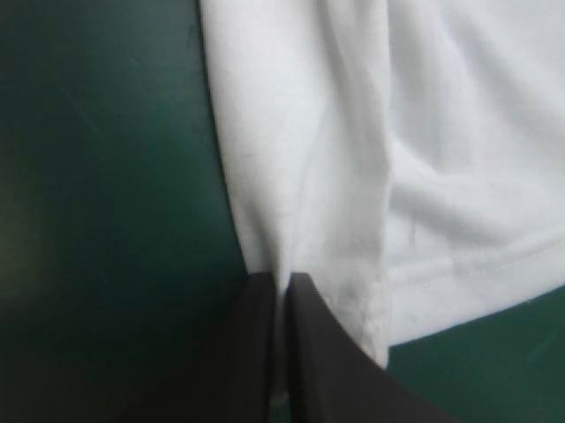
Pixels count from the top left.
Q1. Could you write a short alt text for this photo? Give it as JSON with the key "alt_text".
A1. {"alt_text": "Close-up of a piece of pale cloth with folds lying on a dark green surface, with dark gripper tips at the bottom edge."}

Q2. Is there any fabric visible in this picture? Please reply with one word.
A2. Yes

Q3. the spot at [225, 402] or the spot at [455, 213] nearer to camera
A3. The spot at [225, 402]

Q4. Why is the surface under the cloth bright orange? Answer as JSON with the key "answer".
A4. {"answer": "The surface under the cloth isn't bright orange; it is dark green."}

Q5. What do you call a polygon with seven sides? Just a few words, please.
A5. A heptagon

